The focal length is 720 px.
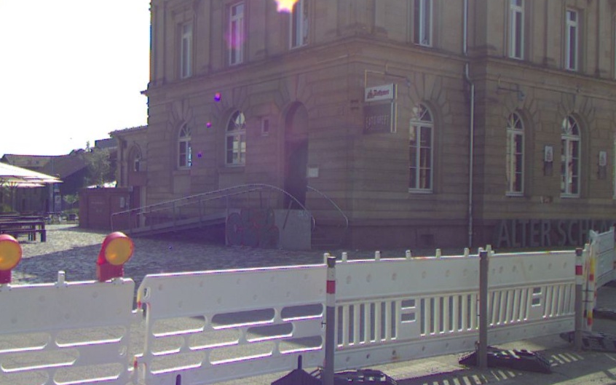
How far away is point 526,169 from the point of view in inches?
1033

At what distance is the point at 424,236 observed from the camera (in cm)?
2329

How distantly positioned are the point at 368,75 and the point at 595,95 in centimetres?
1100

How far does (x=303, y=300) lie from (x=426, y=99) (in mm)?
18300

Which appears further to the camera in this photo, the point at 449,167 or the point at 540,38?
the point at 540,38

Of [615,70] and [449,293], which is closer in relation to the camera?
[449,293]

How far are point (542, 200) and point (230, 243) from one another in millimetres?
10820

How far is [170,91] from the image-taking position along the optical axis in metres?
28.8

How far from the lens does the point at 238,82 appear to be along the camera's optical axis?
82.7 feet

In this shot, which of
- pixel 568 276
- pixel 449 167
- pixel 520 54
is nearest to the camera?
pixel 568 276

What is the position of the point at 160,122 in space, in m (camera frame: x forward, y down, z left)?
(29.25, -2.77, 6.05)

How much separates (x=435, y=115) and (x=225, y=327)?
16.3 m

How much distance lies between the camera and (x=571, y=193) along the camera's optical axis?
27455 millimetres

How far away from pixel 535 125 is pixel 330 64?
8174 mm

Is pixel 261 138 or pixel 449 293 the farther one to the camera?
pixel 261 138

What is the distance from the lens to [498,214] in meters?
24.7

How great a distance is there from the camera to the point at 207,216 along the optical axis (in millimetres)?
23807

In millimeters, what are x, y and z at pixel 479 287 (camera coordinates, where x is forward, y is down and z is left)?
(7556, 913, -1649)

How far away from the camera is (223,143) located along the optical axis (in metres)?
26.4

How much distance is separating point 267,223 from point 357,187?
2.74 meters

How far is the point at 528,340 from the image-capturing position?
8644mm

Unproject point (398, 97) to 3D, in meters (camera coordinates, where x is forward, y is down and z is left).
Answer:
(22.27, -2.69, -2.58)

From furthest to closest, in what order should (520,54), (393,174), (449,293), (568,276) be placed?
1. (520,54)
2. (393,174)
3. (568,276)
4. (449,293)
